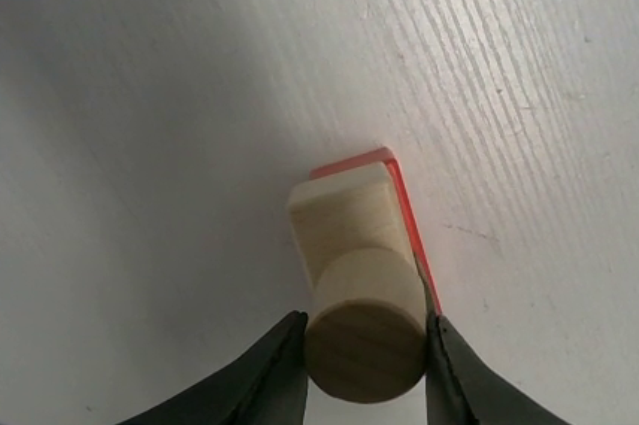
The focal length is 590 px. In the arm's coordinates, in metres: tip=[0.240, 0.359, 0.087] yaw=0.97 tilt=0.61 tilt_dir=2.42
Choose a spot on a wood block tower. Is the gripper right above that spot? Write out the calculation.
Wood block tower: at (350, 211)
Spot straight below the gripper: (368, 325)
Error right in the picture: about -0.004 m
Error up in the picture: about 0.027 m
Picture right, in the arm's axes = (cos(yaw), sin(yaw)) = (cos(0.97), sin(0.97)) = (0.565, 0.825)
Picture up, in the arm's axes = (-sin(yaw), cos(yaw)) = (-0.825, 0.565)
Move = error right * picture right + error up * picture up = -0.004 * (0.565, 0.825) + 0.027 * (-0.825, 0.565) = (-0.025, 0.012) m
Target = tip + move = (0.240, 0.359) + (-0.025, 0.012) = (0.215, 0.371) m
Length of the move = sqrt((-0.025)^2 + 0.012^2) = 0.028 m
Lined up (within 0.02 m)? 0.028 >= 0.02, so no
